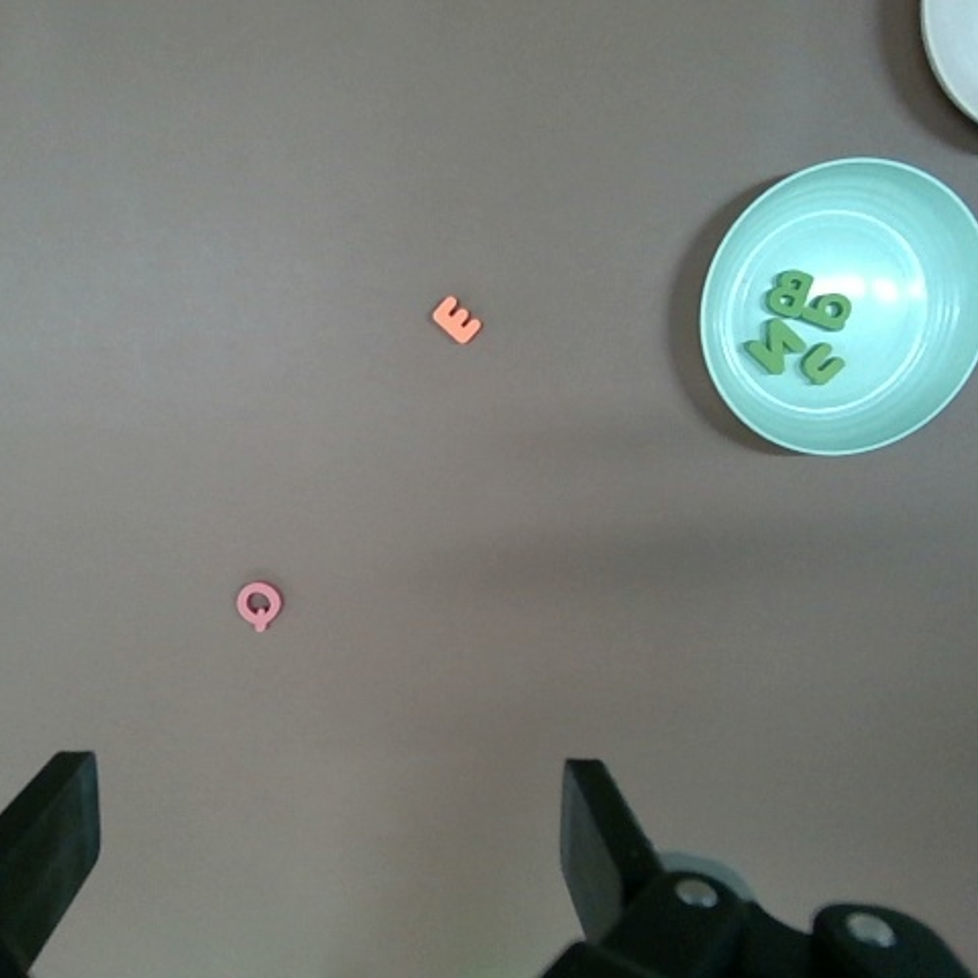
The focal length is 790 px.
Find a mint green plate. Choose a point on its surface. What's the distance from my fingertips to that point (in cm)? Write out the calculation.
Where the fingertips would meet: at (331, 796), depth ≈ 16.4 cm
Mint green plate: at (885, 239), depth ≈ 54.7 cm
Forward = object depth - fingertip depth = 54.7 - 16.4 = 38.3 cm
Right of the fingertips ≈ 36.2 cm
Down from the fingertips ≈ -24.3 cm
Straight-line distance = √(forward² + right² + down²) = √(38.3² + 36.2² + (-24.3)²) = 58.0 cm
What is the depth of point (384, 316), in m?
0.570
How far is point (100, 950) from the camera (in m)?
0.666
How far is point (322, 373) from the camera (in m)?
0.578
